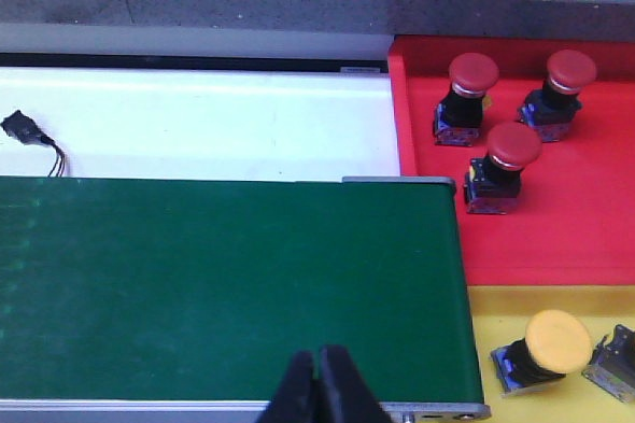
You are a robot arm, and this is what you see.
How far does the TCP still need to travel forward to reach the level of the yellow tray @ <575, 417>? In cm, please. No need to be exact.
~20 cm
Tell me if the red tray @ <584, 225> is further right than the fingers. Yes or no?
Yes
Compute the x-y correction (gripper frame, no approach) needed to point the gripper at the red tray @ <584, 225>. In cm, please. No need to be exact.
21 cm to the right; 6 cm down
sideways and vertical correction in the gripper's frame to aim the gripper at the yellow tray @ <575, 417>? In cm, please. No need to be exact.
17 cm to the right; 16 cm down
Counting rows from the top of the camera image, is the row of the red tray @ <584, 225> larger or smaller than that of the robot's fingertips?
Smaller
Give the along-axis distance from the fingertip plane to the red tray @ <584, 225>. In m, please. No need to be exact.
~0.31 m
